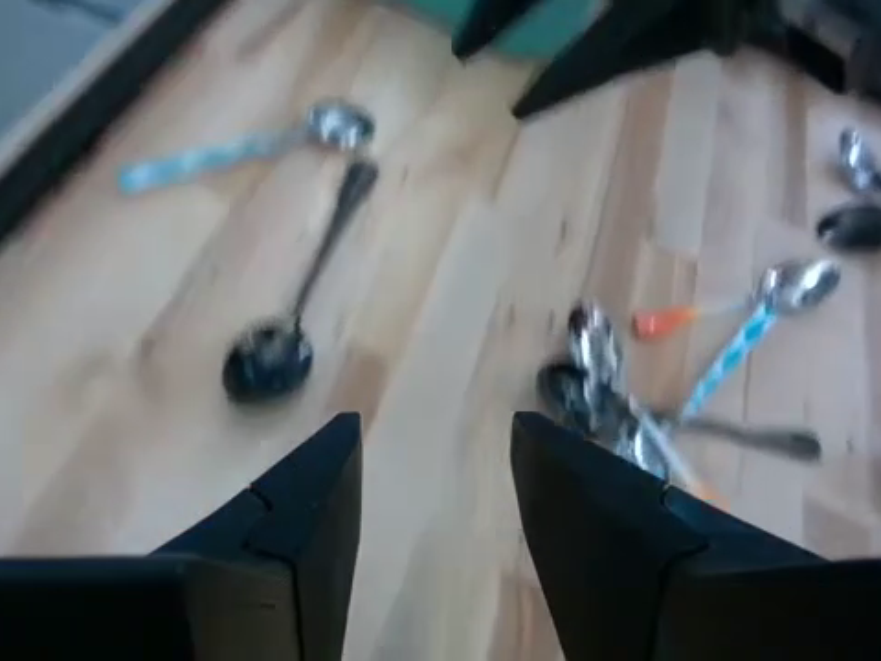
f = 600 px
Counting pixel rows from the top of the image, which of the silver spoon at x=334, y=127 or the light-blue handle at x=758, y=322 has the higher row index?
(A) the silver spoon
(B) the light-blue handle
(B) the light-blue handle
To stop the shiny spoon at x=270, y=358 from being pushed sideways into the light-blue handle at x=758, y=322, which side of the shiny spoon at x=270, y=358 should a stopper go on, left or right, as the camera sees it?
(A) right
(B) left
(A) right
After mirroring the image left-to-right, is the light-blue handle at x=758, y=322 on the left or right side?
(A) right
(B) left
(B) left
